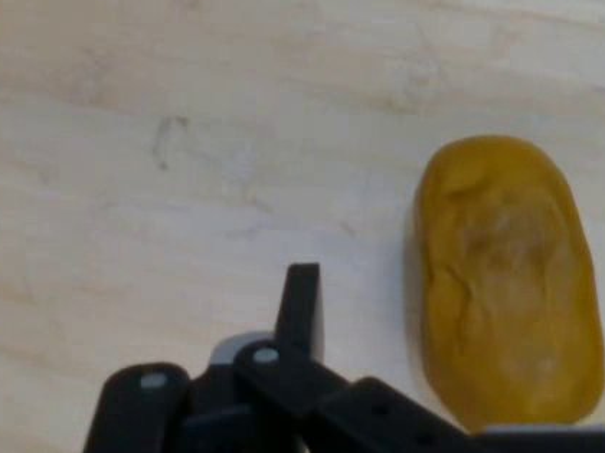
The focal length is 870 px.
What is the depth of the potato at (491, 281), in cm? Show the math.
Physical span ≈ 4.9 cm
Edges: (421, 287), (593, 274)
Apparent span = √((593 - 421)² + (287 - 274)²) = 172 px
Depth = focal length × physical span / apparent span = 870 × 4.9 / 172 = 24.8 cm
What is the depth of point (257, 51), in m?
0.34
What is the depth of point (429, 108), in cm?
32.5
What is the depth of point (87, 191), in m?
0.34
